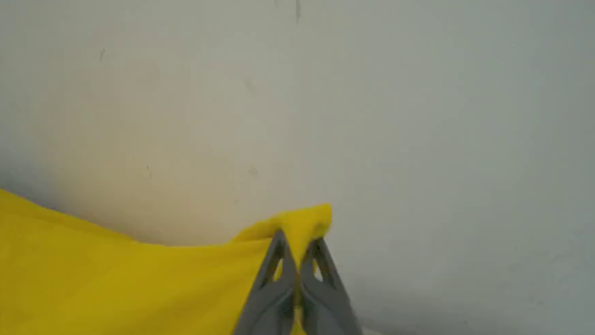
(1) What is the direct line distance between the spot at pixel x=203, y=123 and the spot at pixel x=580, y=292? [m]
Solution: 0.397
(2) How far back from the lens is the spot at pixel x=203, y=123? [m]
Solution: 0.326
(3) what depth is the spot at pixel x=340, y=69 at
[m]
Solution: 0.258
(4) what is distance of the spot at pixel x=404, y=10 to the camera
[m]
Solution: 0.236
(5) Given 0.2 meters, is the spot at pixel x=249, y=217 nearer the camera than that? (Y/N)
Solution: N
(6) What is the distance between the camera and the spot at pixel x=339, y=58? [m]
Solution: 0.254
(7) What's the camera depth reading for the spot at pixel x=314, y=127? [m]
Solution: 0.292
